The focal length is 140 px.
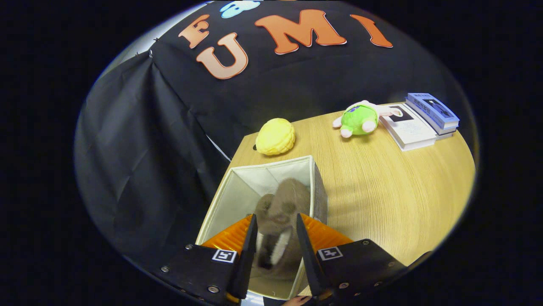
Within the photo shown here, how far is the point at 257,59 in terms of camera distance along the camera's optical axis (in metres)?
0.515

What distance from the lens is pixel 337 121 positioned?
47.9cm

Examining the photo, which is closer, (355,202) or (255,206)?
(355,202)

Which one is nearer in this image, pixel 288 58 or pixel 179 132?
pixel 288 58

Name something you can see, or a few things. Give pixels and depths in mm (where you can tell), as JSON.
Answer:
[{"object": "open storage box", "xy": [237, 187], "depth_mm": 309}, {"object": "yellow plush", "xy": [275, 136], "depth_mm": 472}, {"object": "fuzzy brown shoe", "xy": [278, 225]}, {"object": "wooden table", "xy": [382, 191], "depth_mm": 261}, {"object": "green plush toy", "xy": [359, 119], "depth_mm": 341}]

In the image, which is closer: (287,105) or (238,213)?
(238,213)

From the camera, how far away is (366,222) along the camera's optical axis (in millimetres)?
227

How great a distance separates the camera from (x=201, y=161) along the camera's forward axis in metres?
0.853

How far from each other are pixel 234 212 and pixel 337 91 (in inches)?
27.84

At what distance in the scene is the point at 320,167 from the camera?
0.414 metres

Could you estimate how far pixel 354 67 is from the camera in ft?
1.424

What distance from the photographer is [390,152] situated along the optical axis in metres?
0.315

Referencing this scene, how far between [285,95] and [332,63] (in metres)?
0.318

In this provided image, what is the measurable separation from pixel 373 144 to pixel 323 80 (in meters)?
0.419

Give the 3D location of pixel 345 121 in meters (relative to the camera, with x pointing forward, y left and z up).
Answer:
(0.405, -0.230, 0.140)

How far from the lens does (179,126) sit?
0.733m

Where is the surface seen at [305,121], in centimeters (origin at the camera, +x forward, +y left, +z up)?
(62.5, -14.0, 20.0)

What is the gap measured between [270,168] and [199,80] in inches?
32.15
